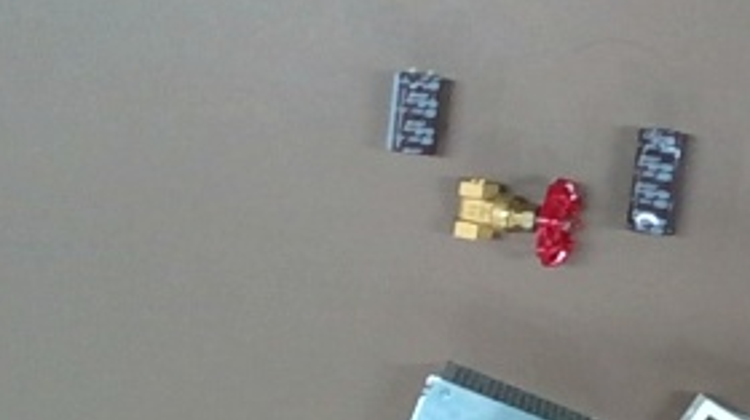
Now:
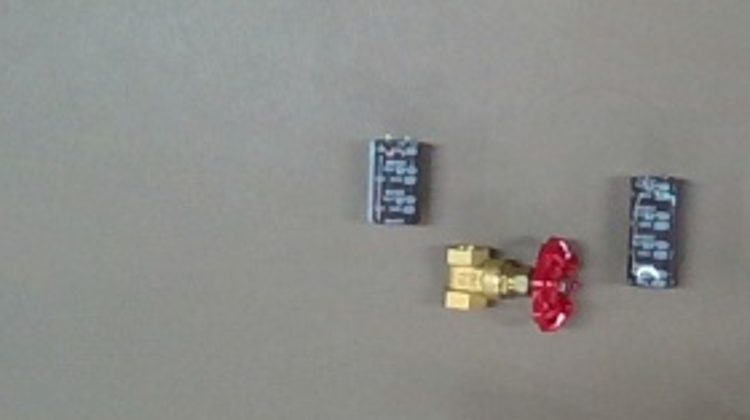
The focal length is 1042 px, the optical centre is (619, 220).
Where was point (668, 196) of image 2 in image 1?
[673, 149]
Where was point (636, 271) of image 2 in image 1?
[636, 217]
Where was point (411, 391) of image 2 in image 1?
[414, 312]
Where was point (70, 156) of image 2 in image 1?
[107, 62]
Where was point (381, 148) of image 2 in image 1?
[405, 80]
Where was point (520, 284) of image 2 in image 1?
[526, 220]
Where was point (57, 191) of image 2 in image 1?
[92, 94]
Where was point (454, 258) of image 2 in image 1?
[465, 190]
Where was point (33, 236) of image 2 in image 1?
[66, 135]
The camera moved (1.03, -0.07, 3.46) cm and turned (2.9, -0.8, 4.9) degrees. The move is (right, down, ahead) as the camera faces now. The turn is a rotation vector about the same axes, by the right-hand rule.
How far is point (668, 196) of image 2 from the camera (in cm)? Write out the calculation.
Match in image 1: (673, 149)
Lens distortion: small
Without the rotation = (673, 149) rotated by (-2.9, 0.8, -4.9) degrees = (683, 197)
Shift in x = 683 - 668 = 15 px
Pixels from centre = 683 - 619 = 64 px
Depth = (focal length · move right - pixels from centre · move ahead) / shift = (1042 · 1.03 - 64 · 3.46) / 15 = (1073.26 - 221.44) / 15 = 851.82 / 15 = 56.8 cm
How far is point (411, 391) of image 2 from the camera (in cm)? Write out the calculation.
Match in image 1: (414, 312)
Lens distortion: small
Without the rotation = (414, 312) rotated by (-2.9, 0.8, -4.9) degrees = (439, 382)
Shift in x = 439 - 411 = 28 px
Pixels from centre = 439 - 619 = -180 px
Depth = (focal length · move right - pixels from centre · move ahead) / shift = (1042 · 1.03 - (-180) · 3.46) / 28 = (1073.26 - (-622.8)) / 28 = 1696.06 / 28 = 60.6 cm
